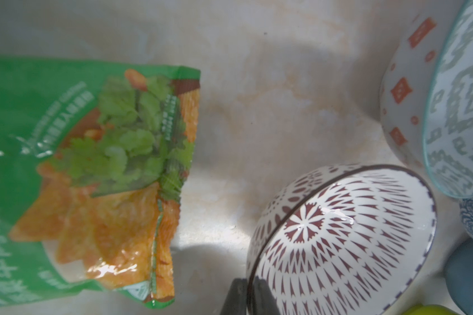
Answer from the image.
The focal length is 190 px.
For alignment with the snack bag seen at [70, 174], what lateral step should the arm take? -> The lateral shift required before the jaws line up with the snack bag seen at [70, 174] is 6.5 centimetres left.
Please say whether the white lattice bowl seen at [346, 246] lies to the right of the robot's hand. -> Yes
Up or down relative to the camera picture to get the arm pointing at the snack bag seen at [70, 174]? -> To point straight at the snack bag seen at [70, 174], the robot's hand shifts in its camera picture up.
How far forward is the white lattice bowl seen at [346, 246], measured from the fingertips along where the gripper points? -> For the fingertips to be even with the white lattice bowl seen at [346, 246], the arm must advance 3.7 centimetres.
